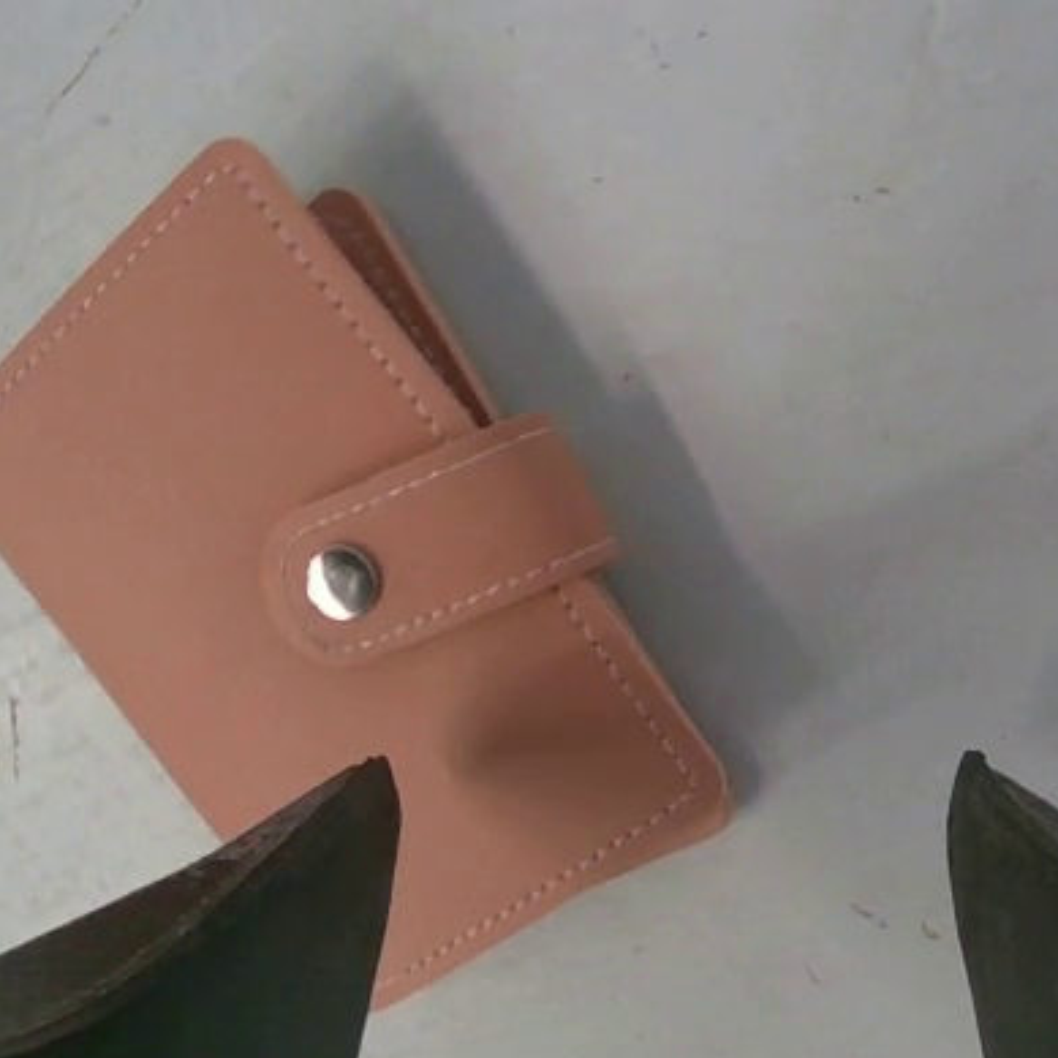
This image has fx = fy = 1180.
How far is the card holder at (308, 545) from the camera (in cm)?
15.5
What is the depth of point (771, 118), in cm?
14.4
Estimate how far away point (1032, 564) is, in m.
0.154
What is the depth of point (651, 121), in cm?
14.8
